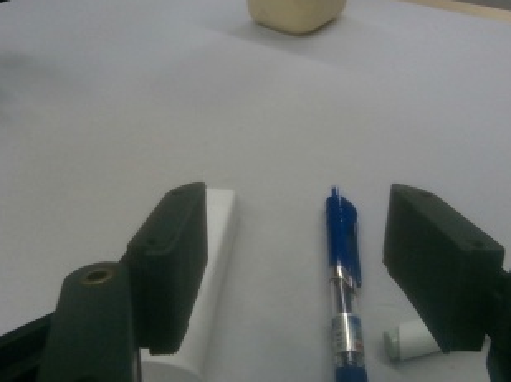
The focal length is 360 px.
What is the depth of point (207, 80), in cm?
30.8
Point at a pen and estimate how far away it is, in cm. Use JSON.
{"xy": [344, 275], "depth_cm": 16.2}
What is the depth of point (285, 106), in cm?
27.6
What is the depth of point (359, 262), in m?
0.18
